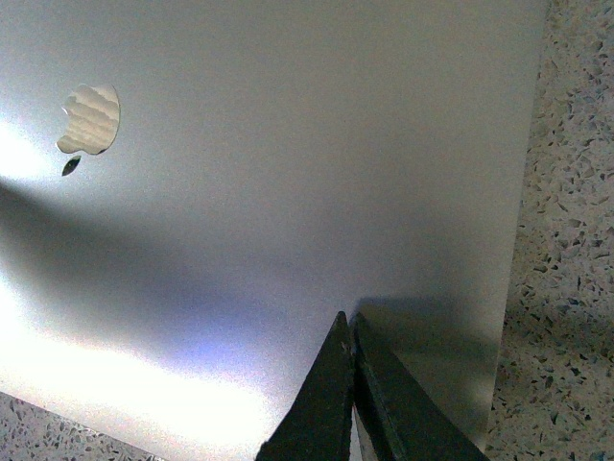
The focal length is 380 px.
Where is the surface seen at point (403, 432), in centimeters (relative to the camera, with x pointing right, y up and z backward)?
(1.6, -3.2, -6.2)

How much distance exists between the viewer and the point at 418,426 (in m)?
0.063

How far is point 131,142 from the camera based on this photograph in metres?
0.126

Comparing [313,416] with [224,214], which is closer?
[313,416]

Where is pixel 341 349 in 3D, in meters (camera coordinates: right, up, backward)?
(0.007, -0.025, -0.082)

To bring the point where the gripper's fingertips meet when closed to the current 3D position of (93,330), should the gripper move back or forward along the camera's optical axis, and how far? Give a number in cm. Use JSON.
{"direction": "forward", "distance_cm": 2.3}

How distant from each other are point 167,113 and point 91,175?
3.5 cm

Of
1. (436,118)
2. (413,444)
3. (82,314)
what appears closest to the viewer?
(413,444)

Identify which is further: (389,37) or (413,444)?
(389,37)

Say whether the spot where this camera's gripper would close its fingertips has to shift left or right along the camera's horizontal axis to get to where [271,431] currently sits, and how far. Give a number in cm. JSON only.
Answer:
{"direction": "left", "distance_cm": 1.8}

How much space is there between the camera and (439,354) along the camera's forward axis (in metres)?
0.101

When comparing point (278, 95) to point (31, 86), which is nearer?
point (278, 95)

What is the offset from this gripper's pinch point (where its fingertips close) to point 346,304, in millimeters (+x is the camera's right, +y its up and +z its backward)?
(3, 4, -2)

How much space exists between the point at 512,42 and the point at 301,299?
0.303 feet

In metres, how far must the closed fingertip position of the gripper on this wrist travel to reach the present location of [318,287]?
0.010

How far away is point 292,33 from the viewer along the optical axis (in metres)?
0.112

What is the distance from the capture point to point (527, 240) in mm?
111

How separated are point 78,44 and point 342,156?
10.9 cm

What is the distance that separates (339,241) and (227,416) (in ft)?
0.191

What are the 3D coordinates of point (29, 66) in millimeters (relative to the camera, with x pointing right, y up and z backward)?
(-106, 64, -144)

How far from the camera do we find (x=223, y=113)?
11.6 cm

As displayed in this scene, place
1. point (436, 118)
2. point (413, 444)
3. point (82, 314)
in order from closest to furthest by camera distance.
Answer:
point (413, 444), point (436, 118), point (82, 314)

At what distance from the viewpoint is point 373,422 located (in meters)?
0.075

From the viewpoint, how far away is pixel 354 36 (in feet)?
0.351

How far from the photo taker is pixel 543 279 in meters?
0.109

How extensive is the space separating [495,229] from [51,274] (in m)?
0.144
